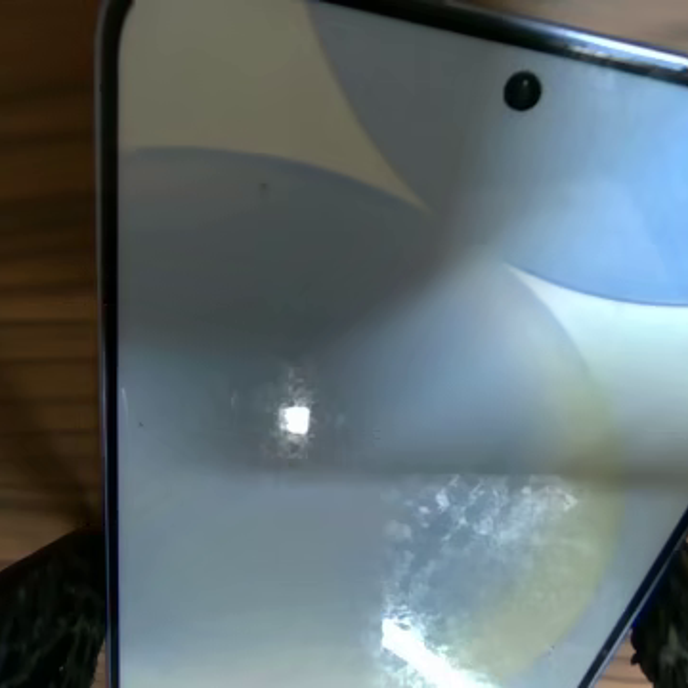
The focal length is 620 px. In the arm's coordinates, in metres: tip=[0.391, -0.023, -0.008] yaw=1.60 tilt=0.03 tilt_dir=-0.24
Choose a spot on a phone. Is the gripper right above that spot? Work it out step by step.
Phone: at (488, 230)
Where the gripper would land: (375, 564)
Error right in the image ≈ 0.012 m
Error up in the image ≈ 0.055 m
Image right, in the arm's axes = (cos(yaw), sin(yaw)) = (cos(1.60), sin(1.60)) = (-0.029, 1.000)
Image up, in the arm's axes = (-sin(yaw), cos(yaw)) = (-1.000, -0.029)
Move = error right * image right + error up * image up = 0.012 * (-0.029, 1.000) + 0.055 * (-1.000, -0.029) = (-0.055, 0.010) m
New position = tip + move = (0.391, -0.023) + (-0.055, 0.010) = (0.336, -0.013) m
Distance to move = sqrt((-0.055)^2 + 0.010^2) = 0.056 m
Lined up (within 0.02 m)? 0.056 >= 0.02, so no
